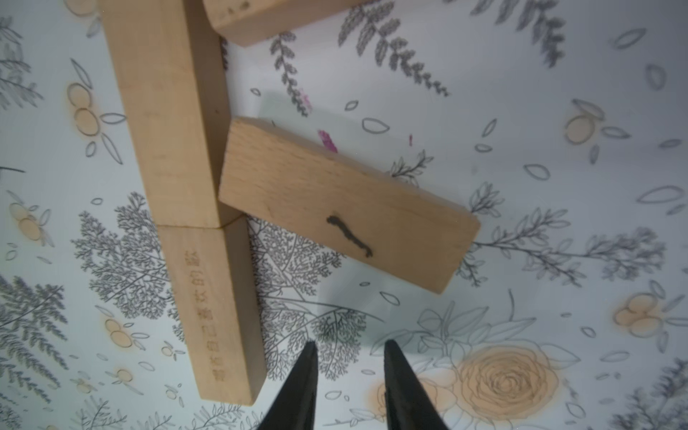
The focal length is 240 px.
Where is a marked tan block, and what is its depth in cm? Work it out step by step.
Location: (290, 182)
Endpoints: (225, 154), (463, 255)
Span in the image = √((463 - 225)² + (255 - 154)²) = 259 px
Real span ≈ 7.6 cm
Depth = focal length × real span / span in the image = 240 × 7.6 / 259 = 7.0 cm
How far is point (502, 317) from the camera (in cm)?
9.1
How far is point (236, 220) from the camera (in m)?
0.085
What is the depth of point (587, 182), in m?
0.074
